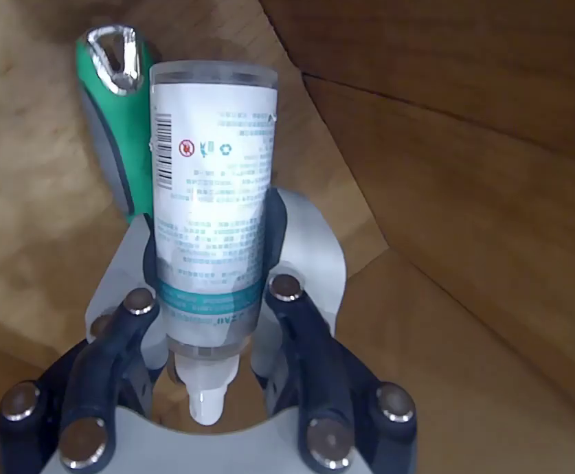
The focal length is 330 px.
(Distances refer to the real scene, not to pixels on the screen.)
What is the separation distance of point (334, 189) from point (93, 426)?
0.191 m

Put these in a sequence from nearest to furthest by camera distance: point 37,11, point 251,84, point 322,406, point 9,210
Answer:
point 322,406
point 251,84
point 37,11
point 9,210

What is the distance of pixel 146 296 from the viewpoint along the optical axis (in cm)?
8.5

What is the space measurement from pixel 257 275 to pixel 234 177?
0.036 meters

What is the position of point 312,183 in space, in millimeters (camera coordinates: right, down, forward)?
(14, -31, 218)

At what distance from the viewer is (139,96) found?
13.4cm

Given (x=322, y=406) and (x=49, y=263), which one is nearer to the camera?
(x=322, y=406)

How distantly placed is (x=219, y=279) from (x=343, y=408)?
0.176 feet

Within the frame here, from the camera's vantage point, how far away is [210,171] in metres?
0.097

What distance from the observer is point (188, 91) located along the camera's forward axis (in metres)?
0.089

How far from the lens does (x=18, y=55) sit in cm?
13.1

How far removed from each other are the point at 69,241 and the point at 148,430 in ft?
0.527

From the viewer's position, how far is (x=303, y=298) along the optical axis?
9.0cm

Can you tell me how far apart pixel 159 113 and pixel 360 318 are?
0.633ft

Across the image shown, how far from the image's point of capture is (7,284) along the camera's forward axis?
0.175 metres

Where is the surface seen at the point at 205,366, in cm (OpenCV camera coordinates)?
(-3.1, 4.8, 12.1)

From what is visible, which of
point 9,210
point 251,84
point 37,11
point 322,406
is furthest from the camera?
point 9,210

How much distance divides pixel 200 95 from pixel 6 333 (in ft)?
0.696

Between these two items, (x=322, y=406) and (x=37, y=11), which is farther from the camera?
(x=37, y=11)

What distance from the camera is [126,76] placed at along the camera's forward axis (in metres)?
0.128

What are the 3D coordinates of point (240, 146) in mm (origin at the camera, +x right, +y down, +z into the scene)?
(-15, -25, 98)

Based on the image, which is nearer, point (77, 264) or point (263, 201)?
point (263, 201)

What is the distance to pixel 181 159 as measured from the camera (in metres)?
0.096
